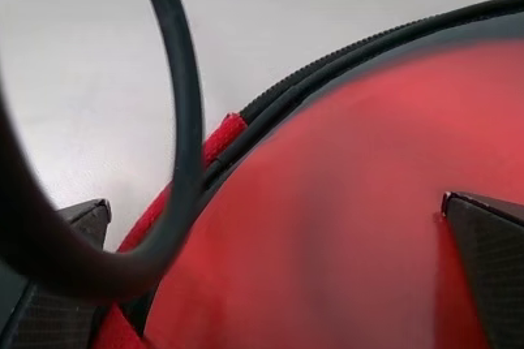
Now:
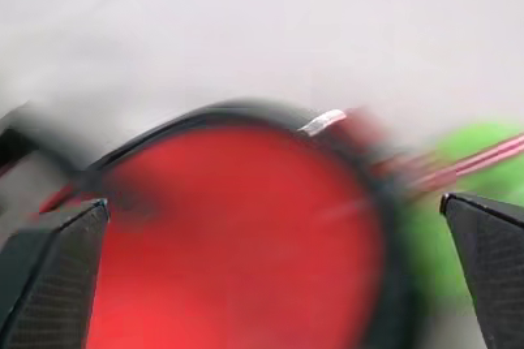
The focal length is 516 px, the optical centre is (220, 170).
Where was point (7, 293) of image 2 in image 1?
on the gripper
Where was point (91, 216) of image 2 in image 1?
on the gripper
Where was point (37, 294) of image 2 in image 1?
on the gripper
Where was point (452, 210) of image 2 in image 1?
on the gripper
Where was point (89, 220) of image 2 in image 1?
on the gripper
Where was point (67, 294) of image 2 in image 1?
on the gripper
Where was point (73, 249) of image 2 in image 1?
on the gripper
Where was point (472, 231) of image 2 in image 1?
on the gripper
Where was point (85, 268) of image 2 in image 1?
on the gripper
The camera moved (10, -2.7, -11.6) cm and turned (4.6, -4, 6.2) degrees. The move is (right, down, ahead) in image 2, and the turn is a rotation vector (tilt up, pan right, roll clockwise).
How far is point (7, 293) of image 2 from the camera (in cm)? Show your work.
In image 1: it moves with the camera, so can't triangulate
Depth: about 6.6 cm
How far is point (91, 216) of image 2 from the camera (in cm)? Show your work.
In image 1: it moves with the camera, so can't triangulate
Depth: about 9.7 cm
